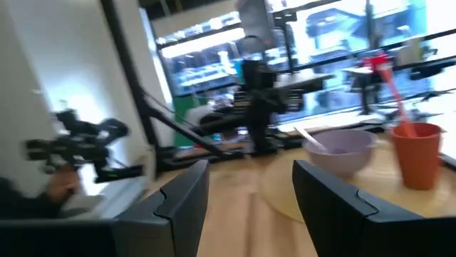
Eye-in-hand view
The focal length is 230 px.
Query: In this wrist-cam shot, is the cup at 415,149 right of the fingers?
Result: Yes.
Query: how far till the fingertips are even with the cup at 415,149
Answer in cm. Reply in plain English.
Result: For the fingertips to be even with the cup at 415,149, the arm must advance 26.0 centimeters.
